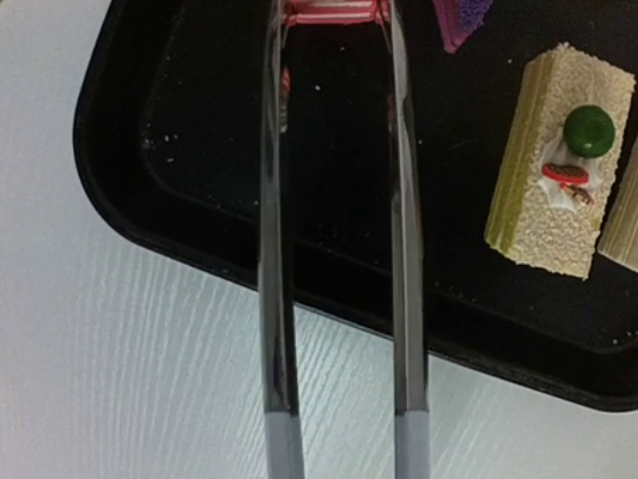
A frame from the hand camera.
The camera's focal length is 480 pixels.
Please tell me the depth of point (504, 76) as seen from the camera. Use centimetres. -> 15.2 cm
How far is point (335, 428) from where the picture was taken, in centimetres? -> 18.0 cm
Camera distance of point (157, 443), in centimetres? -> 19.1 cm
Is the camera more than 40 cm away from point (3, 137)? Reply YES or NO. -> NO
